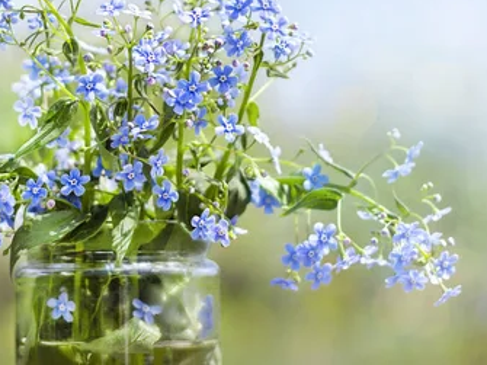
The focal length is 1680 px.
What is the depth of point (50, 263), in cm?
47.0
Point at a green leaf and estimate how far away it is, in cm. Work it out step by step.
Location: (124, 339)
Endpoints: (76, 348), (159, 333)
Apparent size = √((159 - 76)² + (348 - 333)²) = 84 px
Physical size ≈ 2.3 cm
Depth = focal length × physical size / apparent size = 1680 × 2.3 / 84 = 46.0 cm
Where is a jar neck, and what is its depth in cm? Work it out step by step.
Location: (111, 255)
Endpoints: (26, 255), (205, 255)
Apparent size = 205 - 26 = 179 px
Physical size ≈ 5.0 cm
Depth = focal length × physical size / apparent size = 1680 × 5.0 / 179 = 46.9 cm
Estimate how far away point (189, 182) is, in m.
0.47
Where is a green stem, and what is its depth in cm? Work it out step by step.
Location: (243, 105)
Endpoints: (218, 179), (265, 35)
Apparent size = √((265 - 218)² + (179 - 35)²) = 151 px
Physical size ≈ 4.3 cm
Depth = focal length × physical size / apparent size = 1680 × 4.3 / 151 = 47.8 cm
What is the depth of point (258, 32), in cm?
47.6
